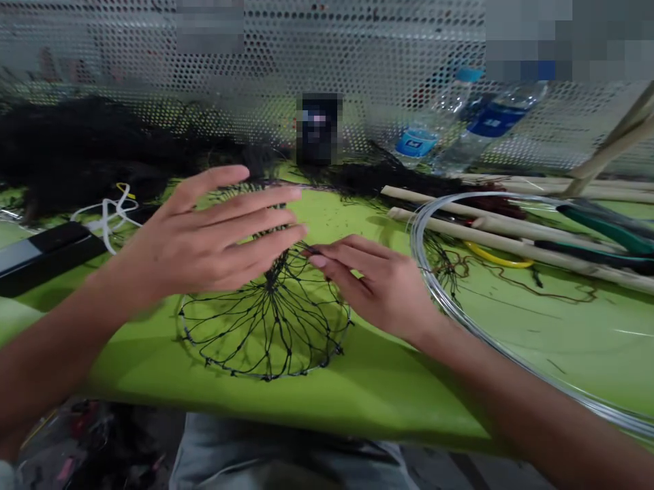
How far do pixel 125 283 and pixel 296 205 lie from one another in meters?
0.335

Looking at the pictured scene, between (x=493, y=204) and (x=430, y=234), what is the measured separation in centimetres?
18.5

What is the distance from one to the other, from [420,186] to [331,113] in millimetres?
278

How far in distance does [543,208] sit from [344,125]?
463mm

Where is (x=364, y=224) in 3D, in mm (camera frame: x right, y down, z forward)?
(60, -48, 410)

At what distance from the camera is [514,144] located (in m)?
0.810

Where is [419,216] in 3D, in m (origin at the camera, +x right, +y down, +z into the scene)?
(0.140, -0.061, 0.400)

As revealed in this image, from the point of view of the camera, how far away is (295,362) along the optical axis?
0.221 metres

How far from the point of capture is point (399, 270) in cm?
18.5

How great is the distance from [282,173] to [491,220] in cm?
39.2

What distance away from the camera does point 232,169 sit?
114mm

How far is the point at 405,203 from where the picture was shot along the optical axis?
1.536ft

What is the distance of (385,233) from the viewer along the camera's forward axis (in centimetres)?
40.6

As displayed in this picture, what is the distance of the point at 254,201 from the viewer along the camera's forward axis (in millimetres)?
130

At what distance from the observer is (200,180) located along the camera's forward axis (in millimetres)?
108

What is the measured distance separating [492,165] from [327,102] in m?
0.472

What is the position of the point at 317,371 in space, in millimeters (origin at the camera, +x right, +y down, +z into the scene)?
(-12, 166, 220)

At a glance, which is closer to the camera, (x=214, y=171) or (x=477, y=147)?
(x=214, y=171)

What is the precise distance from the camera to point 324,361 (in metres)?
0.223
